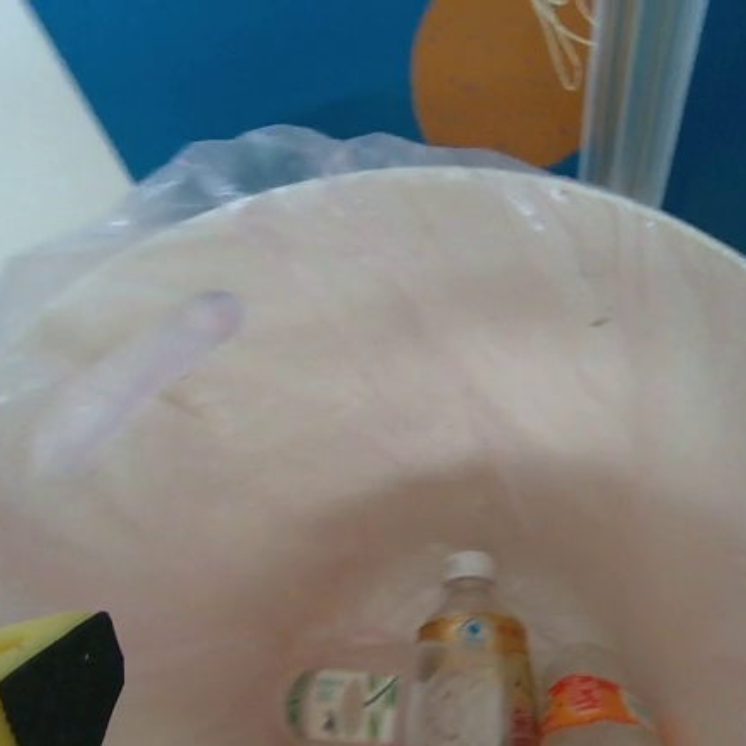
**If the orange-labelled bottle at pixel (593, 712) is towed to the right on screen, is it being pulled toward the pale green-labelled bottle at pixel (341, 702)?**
No.

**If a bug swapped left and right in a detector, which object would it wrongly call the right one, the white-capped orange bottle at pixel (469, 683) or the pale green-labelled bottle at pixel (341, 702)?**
The pale green-labelled bottle.

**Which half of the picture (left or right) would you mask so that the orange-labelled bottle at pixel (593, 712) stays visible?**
Left.

